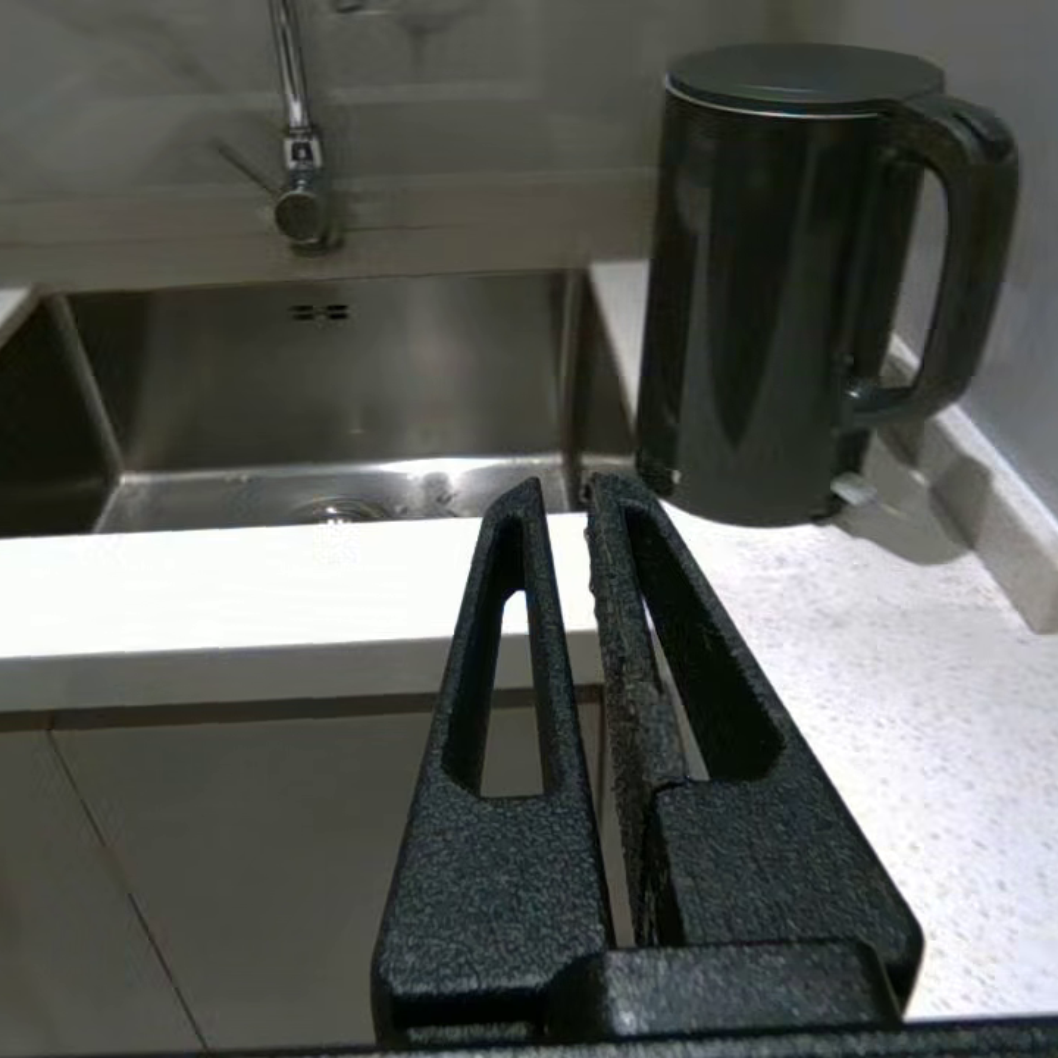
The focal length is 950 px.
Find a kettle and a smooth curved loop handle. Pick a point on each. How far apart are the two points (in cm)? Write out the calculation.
Kettle: at (811, 127), depth ≈ 40.4 cm
Smooth curved loop handle: at (948, 134), depth ≈ 38.3 cm
Gap across the image ≈ 5.0 cm
Depth gap = 40.4 - 38.3 = 2.1 cm
Total distance = √(gap across the image² + depth gap²) = √(5.0² + 2.1²) = 5.4 cm
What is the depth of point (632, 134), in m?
0.861
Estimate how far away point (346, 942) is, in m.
0.665
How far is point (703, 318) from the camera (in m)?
0.476
